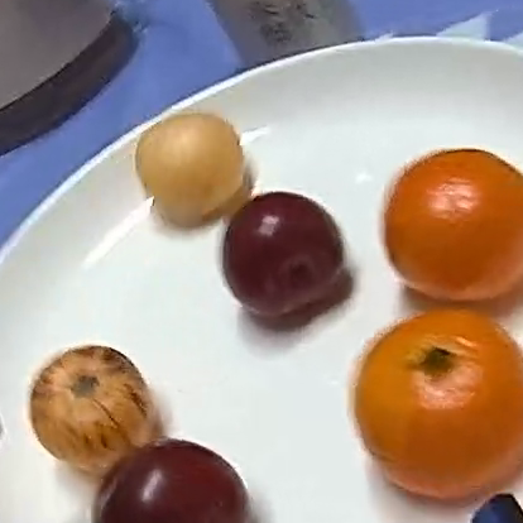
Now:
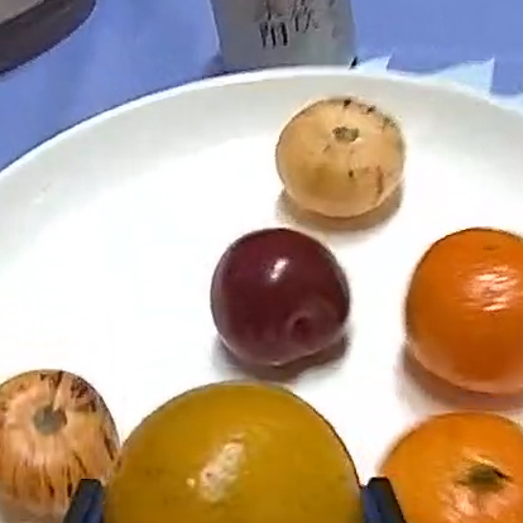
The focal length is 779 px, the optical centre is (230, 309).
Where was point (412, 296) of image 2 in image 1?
[388, 224]
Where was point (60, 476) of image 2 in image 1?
[94, 431]
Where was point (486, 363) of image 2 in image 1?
[459, 270]
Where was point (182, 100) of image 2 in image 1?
[194, 108]
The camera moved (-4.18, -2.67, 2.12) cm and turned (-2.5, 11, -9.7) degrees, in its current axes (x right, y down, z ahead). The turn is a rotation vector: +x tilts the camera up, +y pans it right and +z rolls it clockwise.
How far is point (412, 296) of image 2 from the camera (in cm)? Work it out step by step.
Match in image 1: (388, 224)
Lens distortion: small
With the camera's turn undone = (388, 224) rotated by (2.5, -11, 9.7) degrees = (252, 207)
Parallax in x = 252 − 412 = -160 px
Pixels from centre = 252 − 230 = 22 px
Depth = (focal length × move right − pixels from centre × move ahead) ÷ parallax = (779 × (-4.18) − 22 × 2.12) ÷ (-160) = (-3256.22 − 46.64) ÷ (-160) = -3302.86 ÷ (-160) = 20.6 cm
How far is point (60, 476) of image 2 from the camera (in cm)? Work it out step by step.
Match in image 1: (94, 431)
Lens distortion: too large to triangulate
Depth ≈ 19.0 cm
